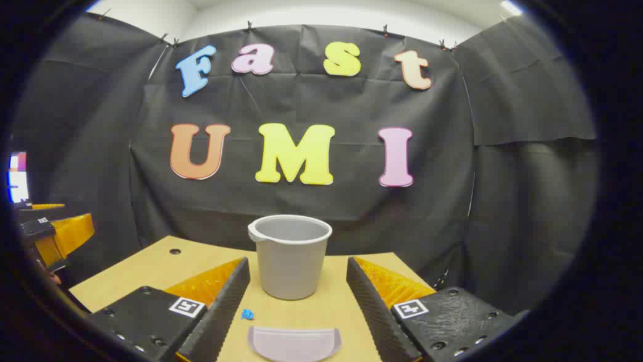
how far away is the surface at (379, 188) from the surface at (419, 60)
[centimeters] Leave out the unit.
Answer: 89.4
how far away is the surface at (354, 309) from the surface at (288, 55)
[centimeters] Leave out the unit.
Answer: 123.1
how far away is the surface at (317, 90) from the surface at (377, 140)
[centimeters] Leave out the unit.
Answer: 39.6
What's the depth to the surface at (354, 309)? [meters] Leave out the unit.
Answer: 0.471
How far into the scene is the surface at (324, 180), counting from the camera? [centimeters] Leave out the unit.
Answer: 89.8
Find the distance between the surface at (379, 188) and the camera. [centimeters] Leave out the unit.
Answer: 92.0
